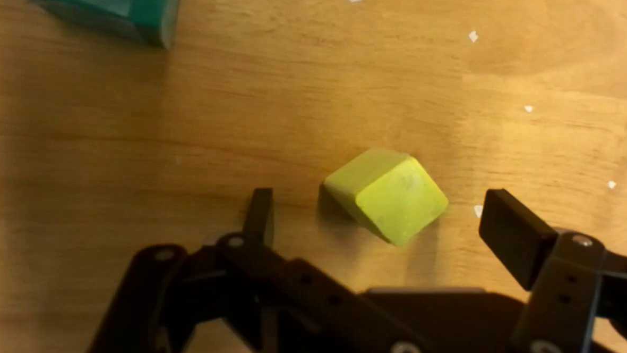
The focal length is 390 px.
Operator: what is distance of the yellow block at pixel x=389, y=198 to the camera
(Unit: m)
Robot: The yellow block at pixel x=389, y=198 sits about 0.139 m away.
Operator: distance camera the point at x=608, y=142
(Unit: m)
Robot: The camera is 0.205 m from the point at x=608, y=142.
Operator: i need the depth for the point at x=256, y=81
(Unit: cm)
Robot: About 14.7 cm.
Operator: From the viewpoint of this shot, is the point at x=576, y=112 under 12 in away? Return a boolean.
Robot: true
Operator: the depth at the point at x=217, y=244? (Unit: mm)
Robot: Roughly 112 mm.
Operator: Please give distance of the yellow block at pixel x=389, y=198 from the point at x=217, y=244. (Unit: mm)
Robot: They're about 62 mm apart.
